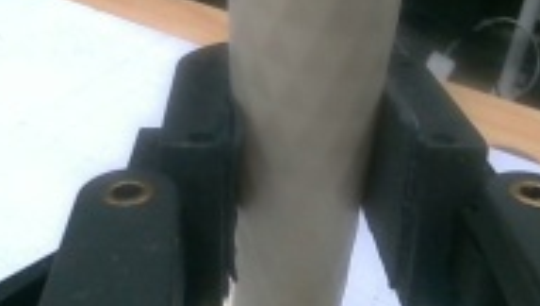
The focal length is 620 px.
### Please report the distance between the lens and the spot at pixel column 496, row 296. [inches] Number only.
3

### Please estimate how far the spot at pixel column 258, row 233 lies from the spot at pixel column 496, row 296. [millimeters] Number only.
38

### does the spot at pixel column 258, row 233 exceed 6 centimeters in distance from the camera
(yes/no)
yes

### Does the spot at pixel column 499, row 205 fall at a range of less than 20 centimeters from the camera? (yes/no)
yes

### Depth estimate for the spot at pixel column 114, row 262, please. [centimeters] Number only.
6

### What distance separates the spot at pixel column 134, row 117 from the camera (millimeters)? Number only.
399

